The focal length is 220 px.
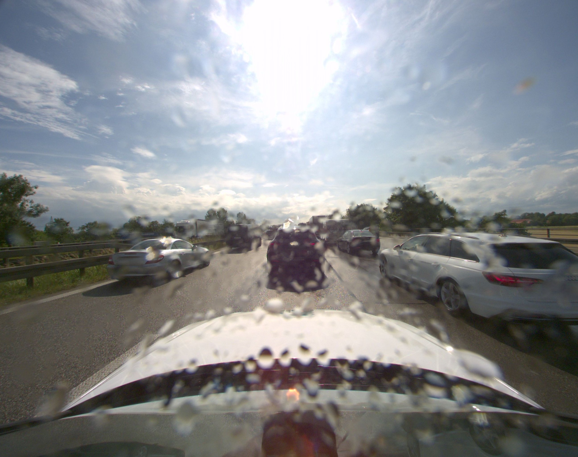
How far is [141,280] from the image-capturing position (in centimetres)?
590

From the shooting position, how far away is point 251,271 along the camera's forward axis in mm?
7802

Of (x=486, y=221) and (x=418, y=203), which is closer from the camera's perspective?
(x=486, y=221)

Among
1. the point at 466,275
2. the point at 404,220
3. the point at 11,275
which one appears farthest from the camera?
the point at 404,220

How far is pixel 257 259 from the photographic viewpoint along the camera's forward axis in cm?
1122

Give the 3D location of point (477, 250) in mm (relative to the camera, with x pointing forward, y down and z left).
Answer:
(3426, 363, -2915)

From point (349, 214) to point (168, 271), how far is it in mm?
67935

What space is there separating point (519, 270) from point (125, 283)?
8.40 metres

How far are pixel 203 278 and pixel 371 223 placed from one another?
5507 cm

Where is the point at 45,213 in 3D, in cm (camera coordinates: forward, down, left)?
(2531, -159, 2895)

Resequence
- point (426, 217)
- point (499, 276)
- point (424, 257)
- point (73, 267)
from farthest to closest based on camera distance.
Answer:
point (426, 217)
point (73, 267)
point (424, 257)
point (499, 276)

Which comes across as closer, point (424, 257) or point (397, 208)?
point (424, 257)

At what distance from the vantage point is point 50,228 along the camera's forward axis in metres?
57.1

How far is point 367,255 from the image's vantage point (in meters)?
12.1

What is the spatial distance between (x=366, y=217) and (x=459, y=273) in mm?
57160

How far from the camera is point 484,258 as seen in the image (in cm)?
331

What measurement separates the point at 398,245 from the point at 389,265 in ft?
2.39

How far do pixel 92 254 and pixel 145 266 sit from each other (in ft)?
15.8

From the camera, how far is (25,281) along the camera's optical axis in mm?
6054

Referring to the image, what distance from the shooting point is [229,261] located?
10.7 m

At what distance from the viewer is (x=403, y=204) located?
36.2 m

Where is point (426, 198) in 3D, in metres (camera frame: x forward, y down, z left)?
(34.94, -4.63, -21.51)

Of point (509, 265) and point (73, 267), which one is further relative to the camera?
point (73, 267)
